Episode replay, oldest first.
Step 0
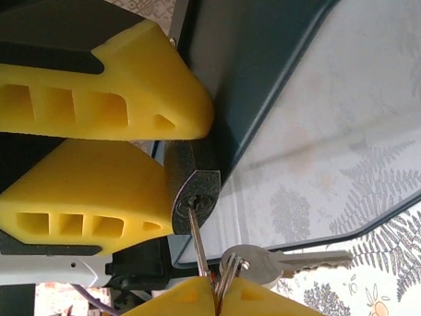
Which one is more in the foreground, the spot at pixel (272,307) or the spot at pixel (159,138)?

The spot at pixel (272,307).

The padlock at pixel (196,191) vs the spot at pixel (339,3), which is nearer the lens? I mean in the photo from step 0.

The spot at pixel (339,3).

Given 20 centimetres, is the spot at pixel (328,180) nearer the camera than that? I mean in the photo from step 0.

Yes.

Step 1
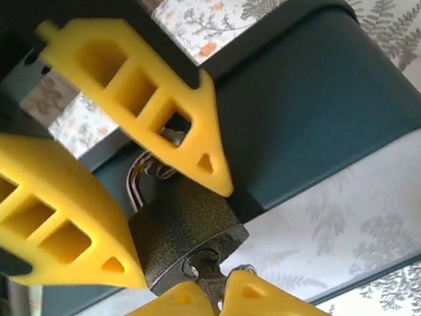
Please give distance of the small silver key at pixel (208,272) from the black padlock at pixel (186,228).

Around 1.4 centimetres.

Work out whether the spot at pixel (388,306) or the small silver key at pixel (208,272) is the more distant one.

The spot at pixel (388,306).

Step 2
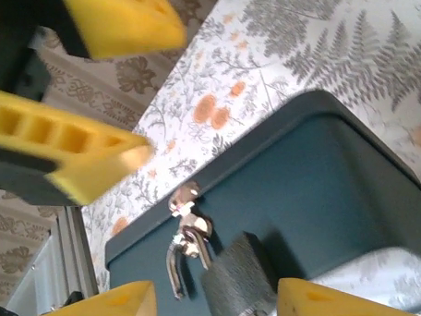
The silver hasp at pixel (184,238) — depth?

Around 17.2 centimetres.

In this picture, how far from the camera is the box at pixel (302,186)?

Around 14.2 centimetres.

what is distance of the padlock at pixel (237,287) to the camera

Around 13.1 centimetres.

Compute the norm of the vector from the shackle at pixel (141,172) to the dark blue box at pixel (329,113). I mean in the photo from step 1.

Around 7.1 centimetres.

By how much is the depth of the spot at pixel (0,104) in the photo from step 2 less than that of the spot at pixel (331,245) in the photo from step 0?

12.3 centimetres.

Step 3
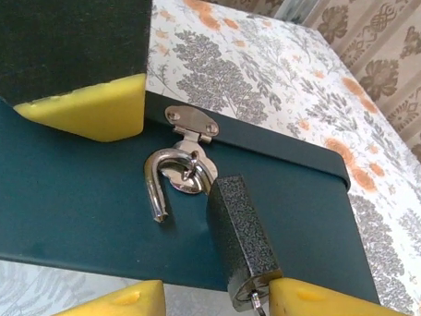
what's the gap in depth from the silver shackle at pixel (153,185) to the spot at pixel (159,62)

Around 26.6 centimetres.

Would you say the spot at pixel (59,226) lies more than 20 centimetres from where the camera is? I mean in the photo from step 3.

No.

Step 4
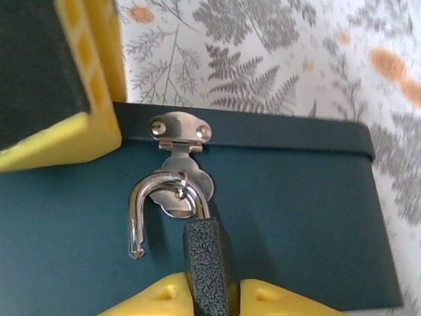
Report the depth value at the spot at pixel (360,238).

Around 12.4 centimetres.

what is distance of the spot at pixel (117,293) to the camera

Around 10.4 centimetres.

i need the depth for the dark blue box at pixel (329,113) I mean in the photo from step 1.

Around 11.0 centimetres.

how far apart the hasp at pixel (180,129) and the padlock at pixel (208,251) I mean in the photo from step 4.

Around 5.3 centimetres.

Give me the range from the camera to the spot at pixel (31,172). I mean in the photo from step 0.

Around 12.5 centimetres.

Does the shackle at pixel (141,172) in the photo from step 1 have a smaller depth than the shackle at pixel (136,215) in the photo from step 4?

No.

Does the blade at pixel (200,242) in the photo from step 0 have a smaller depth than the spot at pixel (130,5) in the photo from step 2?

Yes.

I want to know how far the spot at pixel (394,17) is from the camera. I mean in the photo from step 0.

Around 6.8 centimetres.

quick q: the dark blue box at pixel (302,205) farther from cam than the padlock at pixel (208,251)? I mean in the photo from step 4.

Yes.

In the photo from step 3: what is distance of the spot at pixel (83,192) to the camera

Around 10.8 centimetres.

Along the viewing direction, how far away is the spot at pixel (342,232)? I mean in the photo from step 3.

Around 14.3 centimetres.

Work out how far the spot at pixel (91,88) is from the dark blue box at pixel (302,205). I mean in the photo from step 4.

Around 7.9 centimetres.

